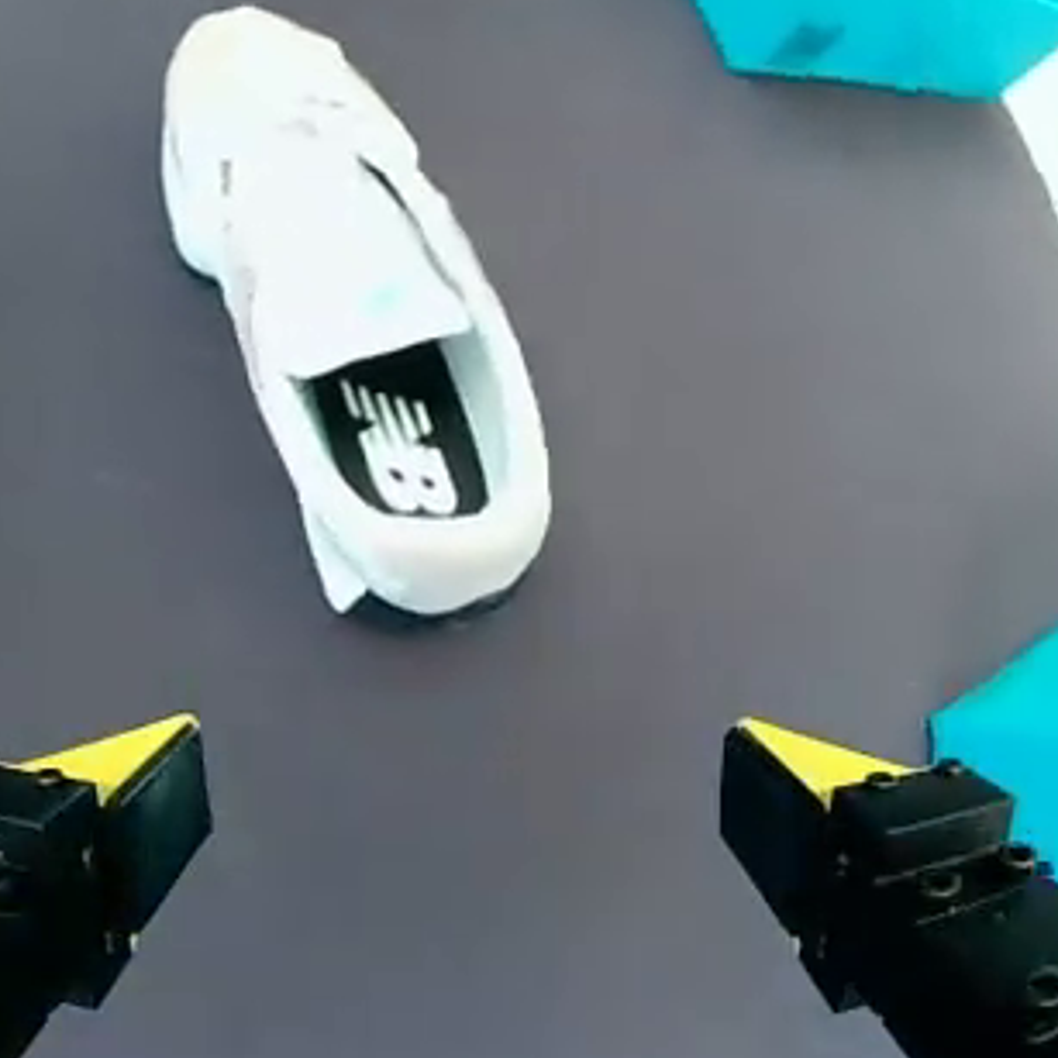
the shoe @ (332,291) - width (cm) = 9
